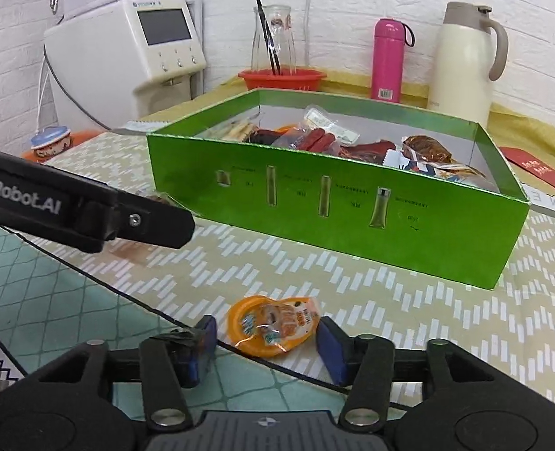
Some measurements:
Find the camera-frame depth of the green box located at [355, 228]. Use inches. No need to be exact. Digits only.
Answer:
8
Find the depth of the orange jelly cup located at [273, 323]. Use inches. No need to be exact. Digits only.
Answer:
6
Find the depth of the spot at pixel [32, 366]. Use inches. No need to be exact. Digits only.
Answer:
5
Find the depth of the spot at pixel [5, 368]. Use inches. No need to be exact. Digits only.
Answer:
5
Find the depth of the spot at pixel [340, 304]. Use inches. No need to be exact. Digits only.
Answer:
7
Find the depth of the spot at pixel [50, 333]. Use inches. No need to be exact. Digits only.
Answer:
6
